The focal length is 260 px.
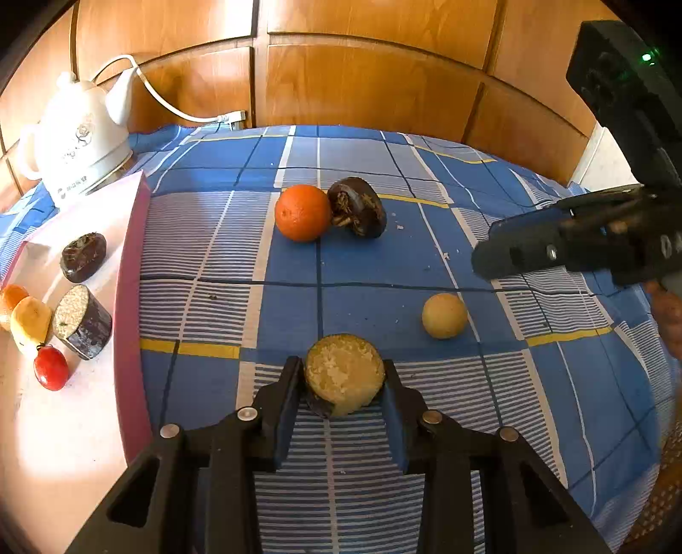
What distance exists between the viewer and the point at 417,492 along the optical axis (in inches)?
3.49

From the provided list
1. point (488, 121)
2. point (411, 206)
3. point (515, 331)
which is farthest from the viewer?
point (488, 121)

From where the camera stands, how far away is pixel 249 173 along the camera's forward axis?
0.23 meters

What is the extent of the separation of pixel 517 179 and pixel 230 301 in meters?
0.42

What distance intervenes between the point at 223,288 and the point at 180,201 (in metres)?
0.12

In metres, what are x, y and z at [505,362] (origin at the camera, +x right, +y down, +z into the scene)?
(0.104, 0.041, 0.136)

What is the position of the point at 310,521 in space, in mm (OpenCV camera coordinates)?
(-12, 91, 77)

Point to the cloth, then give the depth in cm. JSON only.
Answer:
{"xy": [554, 384], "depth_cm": 12.6}

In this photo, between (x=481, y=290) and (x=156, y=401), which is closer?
(x=156, y=401)

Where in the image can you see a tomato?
[51,367]

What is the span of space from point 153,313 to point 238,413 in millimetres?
98

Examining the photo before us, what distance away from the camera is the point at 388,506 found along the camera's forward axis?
0.08 m

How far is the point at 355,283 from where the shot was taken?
16.2 centimetres

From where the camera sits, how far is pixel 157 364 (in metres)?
0.11

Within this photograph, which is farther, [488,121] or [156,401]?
[488,121]

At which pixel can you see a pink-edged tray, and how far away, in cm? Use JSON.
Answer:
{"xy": [128, 277], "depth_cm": 11.6}

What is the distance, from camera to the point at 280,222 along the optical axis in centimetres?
16.4

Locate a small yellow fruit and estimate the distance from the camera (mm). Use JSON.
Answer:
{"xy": [444, 315], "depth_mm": 132}

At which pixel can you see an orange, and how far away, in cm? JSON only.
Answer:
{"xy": [302, 212], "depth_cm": 15.8}

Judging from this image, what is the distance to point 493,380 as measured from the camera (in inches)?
5.05

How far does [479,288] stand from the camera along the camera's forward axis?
174 millimetres

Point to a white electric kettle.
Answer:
(79, 136)

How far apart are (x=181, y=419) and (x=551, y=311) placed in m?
0.27
